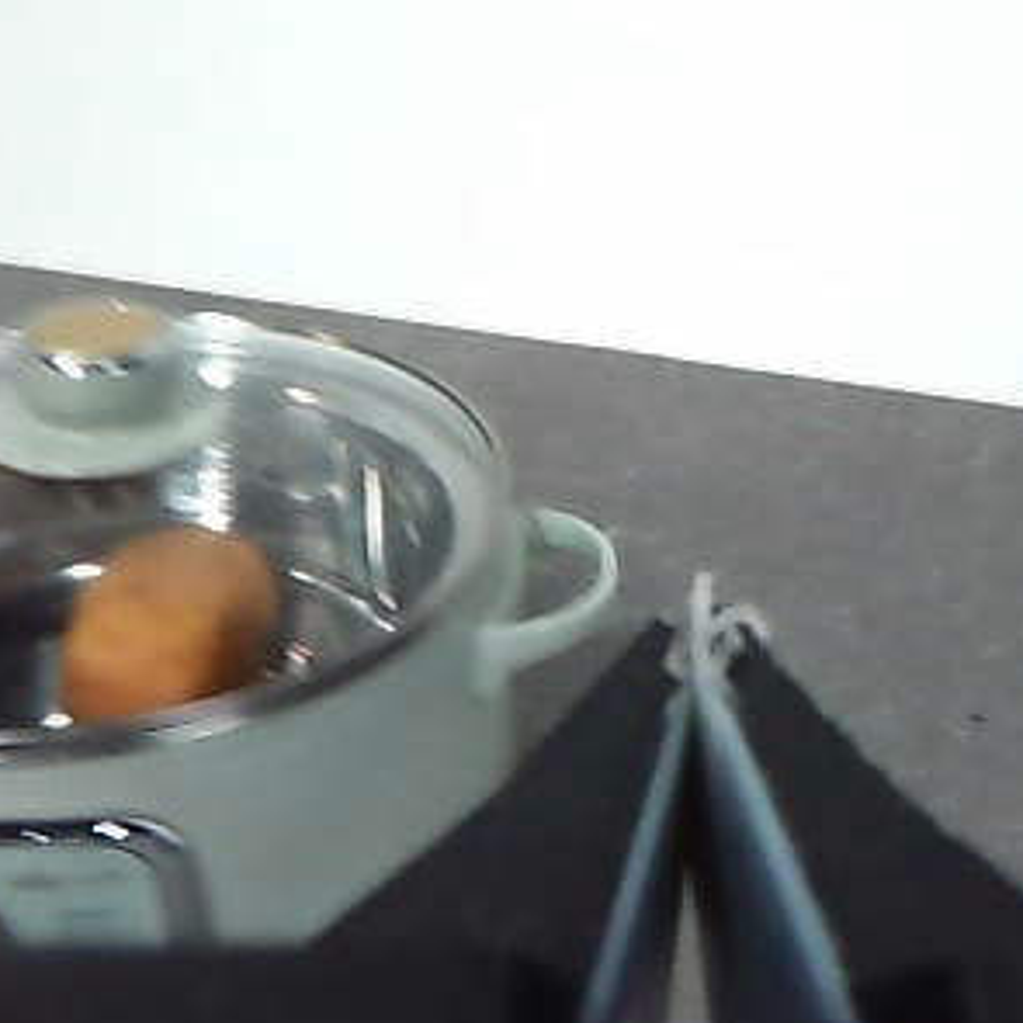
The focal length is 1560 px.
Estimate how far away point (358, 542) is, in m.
0.54
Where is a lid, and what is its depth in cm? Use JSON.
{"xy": [95, 459], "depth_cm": 43.9}
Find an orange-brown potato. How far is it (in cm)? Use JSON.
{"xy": [164, 615], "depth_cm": 48.2}
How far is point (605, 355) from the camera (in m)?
0.88
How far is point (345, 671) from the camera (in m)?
0.41
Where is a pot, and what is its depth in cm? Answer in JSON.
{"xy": [351, 823], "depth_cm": 42.0}
